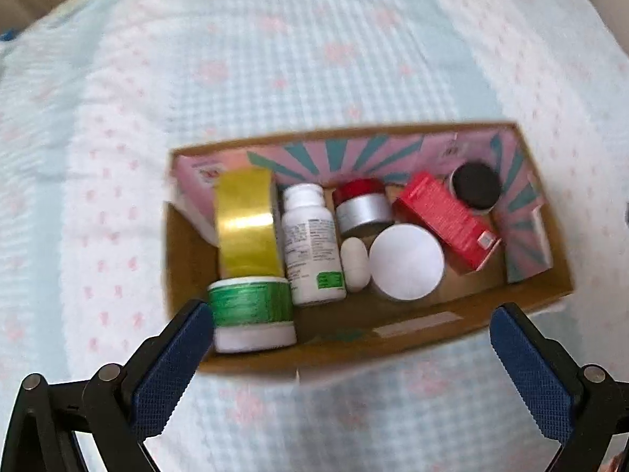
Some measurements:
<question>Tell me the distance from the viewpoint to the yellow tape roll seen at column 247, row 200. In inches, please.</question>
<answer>9 inches</answer>
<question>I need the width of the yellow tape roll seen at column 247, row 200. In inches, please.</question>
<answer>2 inches</answer>
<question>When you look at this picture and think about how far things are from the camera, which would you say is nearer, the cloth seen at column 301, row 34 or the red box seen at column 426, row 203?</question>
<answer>the red box</answer>
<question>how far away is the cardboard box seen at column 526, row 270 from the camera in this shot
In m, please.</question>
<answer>0.27 metres</answer>
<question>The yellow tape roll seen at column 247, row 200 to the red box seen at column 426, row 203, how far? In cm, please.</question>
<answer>15 centimetres</answer>
